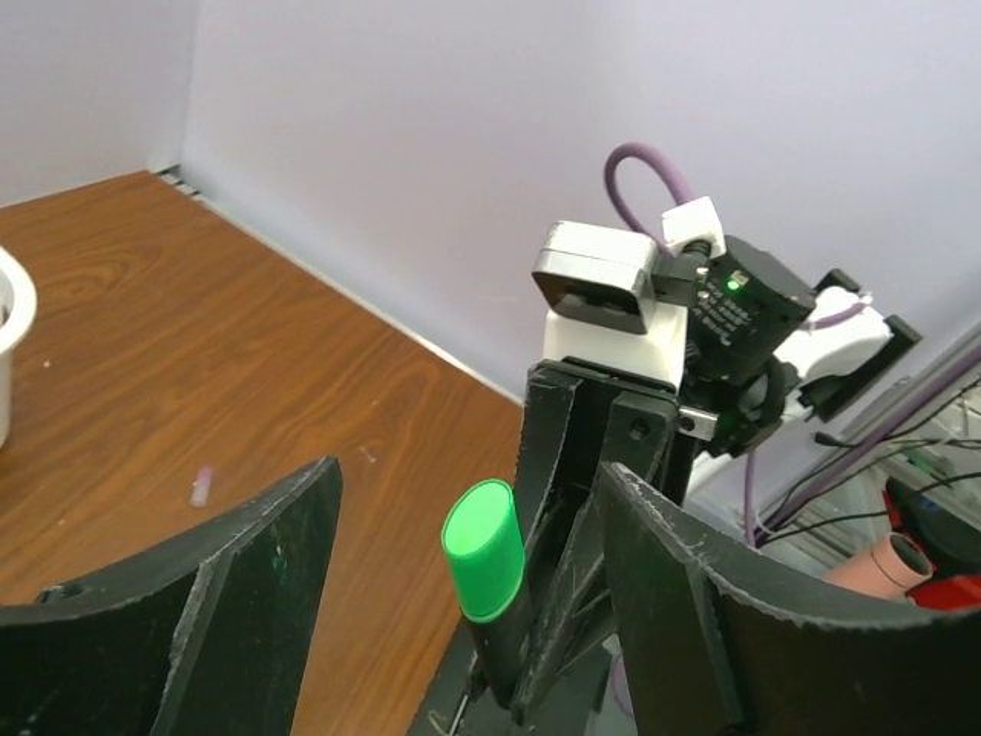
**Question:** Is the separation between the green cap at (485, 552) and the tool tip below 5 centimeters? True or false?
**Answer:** True.

